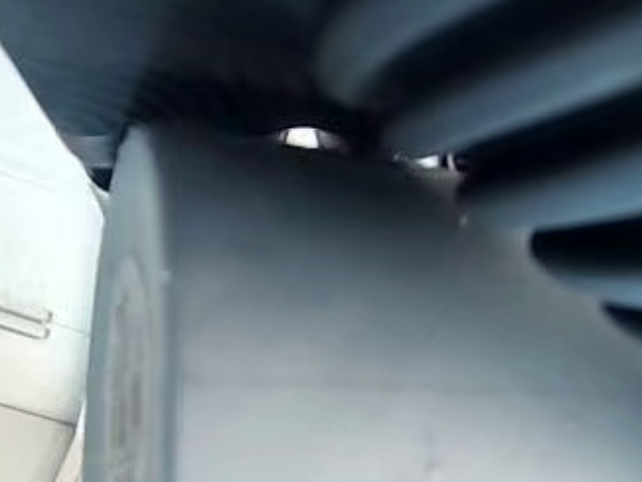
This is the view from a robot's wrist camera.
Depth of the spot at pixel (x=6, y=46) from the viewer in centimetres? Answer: 7.3
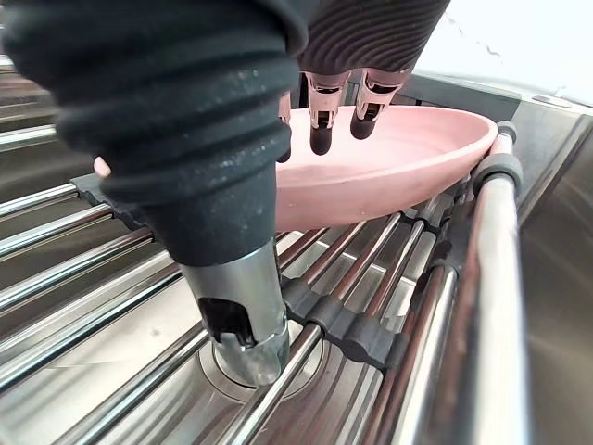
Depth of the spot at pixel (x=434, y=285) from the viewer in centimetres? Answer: 9.7
